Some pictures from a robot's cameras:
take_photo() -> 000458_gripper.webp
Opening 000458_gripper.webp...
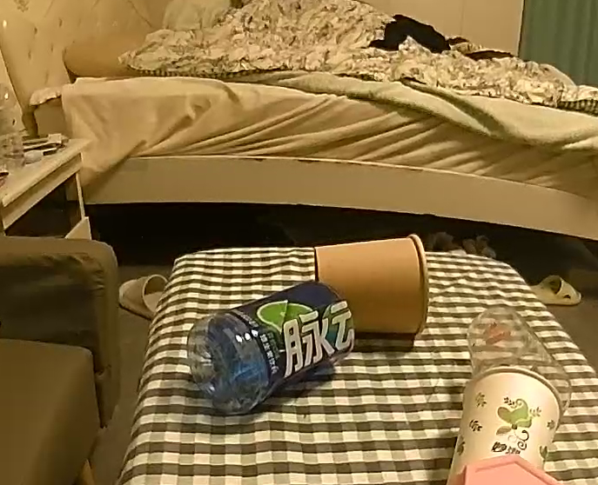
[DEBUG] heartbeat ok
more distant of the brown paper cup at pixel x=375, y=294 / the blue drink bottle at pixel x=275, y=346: the brown paper cup
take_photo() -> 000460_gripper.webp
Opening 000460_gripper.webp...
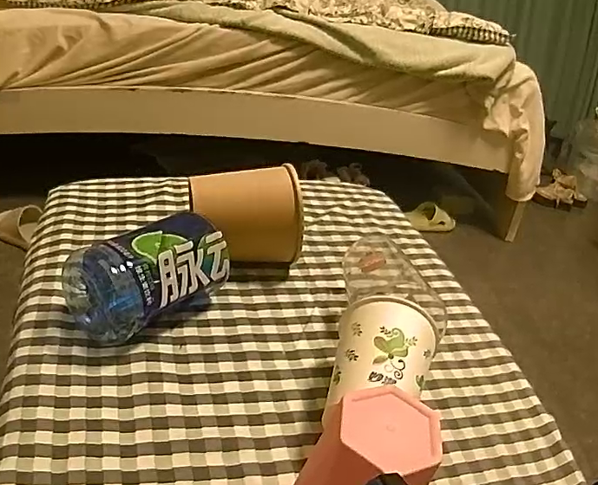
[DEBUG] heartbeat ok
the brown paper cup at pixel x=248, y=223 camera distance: 0.43m
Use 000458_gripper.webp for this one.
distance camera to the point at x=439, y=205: 1.52m
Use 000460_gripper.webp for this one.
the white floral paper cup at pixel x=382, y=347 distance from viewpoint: 0.32m
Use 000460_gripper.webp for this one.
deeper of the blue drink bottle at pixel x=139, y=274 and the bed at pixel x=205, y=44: the bed
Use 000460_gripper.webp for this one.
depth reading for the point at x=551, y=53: 3.21m
